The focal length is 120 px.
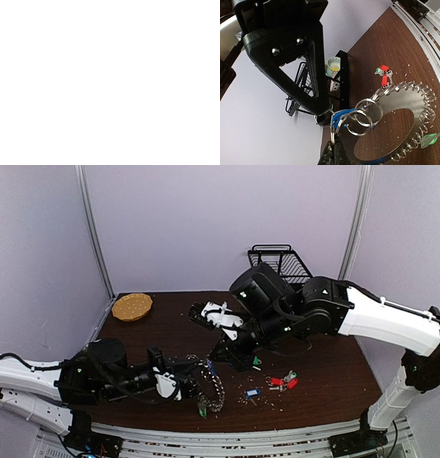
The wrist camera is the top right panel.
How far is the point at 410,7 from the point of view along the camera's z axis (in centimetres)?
30.2

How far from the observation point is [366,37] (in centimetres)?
61.2

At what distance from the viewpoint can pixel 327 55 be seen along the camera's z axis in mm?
932

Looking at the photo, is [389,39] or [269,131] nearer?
[389,39]

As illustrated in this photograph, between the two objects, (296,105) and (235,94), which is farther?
(235,94)

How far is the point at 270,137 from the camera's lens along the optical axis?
1.866ft

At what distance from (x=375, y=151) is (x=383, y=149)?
0.033 meters

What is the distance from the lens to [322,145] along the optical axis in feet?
2.169

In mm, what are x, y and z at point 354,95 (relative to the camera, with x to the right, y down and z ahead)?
(100, 43, 540)

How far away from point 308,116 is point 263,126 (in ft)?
1.014

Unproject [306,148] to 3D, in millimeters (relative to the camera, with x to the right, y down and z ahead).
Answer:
(-168, 389, 635)

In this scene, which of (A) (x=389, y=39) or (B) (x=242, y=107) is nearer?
(A) (x=389, y=39)

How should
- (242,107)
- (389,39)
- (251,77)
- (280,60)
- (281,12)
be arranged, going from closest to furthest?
(281,12) < (280,60) < (389,39) < (242,107) < (251,77)

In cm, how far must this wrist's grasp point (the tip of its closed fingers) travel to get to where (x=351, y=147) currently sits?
1.8

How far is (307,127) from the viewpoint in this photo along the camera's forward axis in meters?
0.701

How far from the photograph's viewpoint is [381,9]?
503 mm

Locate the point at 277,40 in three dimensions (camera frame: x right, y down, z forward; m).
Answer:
(-0.041, -0.033, 0.074)

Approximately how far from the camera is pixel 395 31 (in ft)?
1.309

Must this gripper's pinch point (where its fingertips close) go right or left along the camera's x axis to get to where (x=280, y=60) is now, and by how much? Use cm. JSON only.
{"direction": "left", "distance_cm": 4.8}

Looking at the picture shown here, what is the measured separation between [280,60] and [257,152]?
689 millimetres

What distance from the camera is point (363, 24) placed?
61.3 centimetres

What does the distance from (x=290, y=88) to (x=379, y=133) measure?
34.4 cm

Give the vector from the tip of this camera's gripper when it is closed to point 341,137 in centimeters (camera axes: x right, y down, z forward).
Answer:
(0.6, -0.8, 0.1)

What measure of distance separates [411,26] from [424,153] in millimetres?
409

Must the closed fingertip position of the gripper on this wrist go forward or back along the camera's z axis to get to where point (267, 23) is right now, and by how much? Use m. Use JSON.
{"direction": "back", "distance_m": 0.029}

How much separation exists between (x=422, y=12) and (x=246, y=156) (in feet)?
3.481

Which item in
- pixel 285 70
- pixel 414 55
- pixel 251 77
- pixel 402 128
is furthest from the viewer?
pixel 285 70
